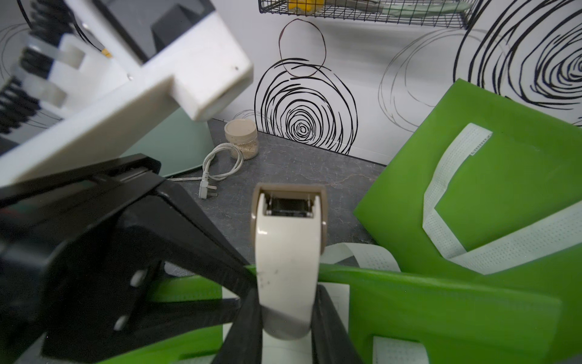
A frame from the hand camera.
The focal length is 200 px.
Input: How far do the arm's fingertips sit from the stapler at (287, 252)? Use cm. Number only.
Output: 3.9
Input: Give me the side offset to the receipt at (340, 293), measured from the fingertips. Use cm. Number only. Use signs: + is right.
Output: +2.9
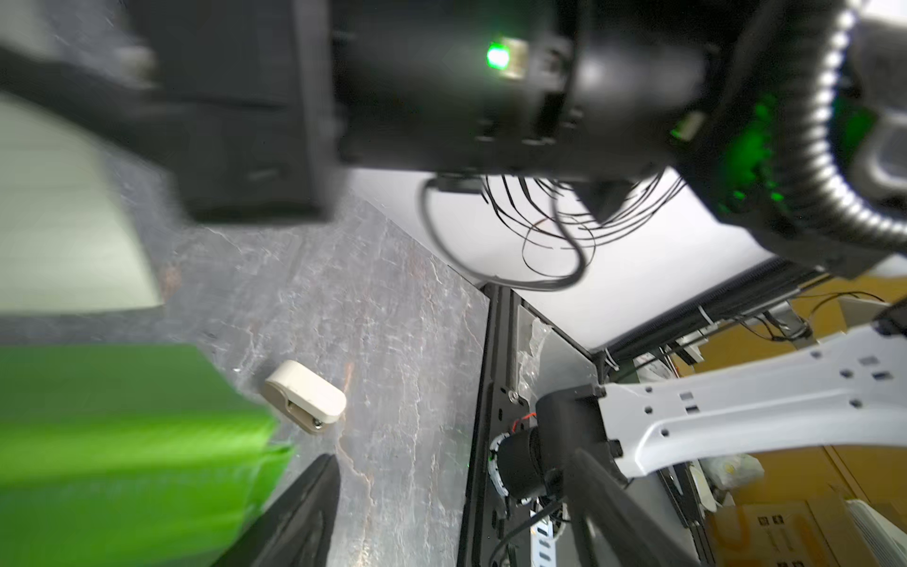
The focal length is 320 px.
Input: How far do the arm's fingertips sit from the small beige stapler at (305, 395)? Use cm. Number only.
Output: 20.0
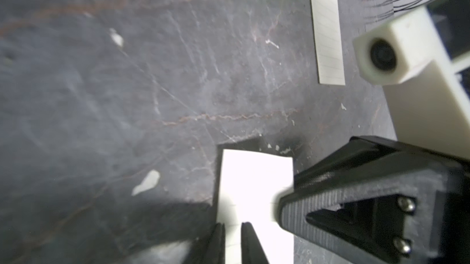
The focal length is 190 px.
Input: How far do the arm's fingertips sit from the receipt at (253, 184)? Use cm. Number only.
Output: 2.5
